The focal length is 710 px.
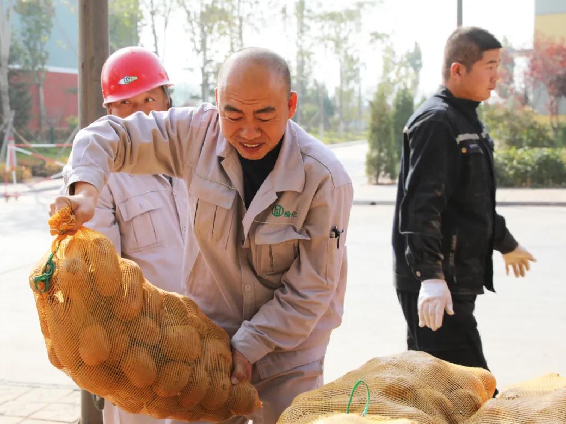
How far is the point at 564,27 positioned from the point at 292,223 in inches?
1278

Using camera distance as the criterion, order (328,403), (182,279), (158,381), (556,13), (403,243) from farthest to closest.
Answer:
(556,13), (403,243), (182,279), (158,381), (328,403)

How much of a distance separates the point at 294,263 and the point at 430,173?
1200 mm

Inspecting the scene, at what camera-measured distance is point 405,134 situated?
352 centimetres

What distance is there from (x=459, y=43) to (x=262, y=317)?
6.21 feet

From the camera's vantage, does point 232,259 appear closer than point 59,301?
No

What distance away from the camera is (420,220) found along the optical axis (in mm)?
3182

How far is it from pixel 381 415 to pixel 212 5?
2733 cm

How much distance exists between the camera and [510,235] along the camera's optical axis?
3.61 m

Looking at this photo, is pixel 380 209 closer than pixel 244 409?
No

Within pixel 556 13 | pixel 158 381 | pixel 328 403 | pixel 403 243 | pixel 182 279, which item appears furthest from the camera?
pixel 556 13

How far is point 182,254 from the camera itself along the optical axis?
289 centimetres

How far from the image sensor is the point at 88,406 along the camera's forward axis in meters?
3.80

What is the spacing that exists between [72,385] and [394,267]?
8.27 ft

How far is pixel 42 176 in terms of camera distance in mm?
22886

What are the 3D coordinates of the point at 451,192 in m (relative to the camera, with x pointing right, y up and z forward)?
(0.78, 0.09, 3.27)

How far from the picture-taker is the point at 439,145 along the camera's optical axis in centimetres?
324

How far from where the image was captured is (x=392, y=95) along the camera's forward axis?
22653mm

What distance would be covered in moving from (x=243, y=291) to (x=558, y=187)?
705 inches

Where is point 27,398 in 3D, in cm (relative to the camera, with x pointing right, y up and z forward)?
(-162, -119, 449)

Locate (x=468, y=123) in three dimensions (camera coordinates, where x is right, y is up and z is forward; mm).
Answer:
(891, 424, 3376)

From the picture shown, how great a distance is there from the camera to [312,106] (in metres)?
46.7

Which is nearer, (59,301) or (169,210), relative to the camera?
(59,301)
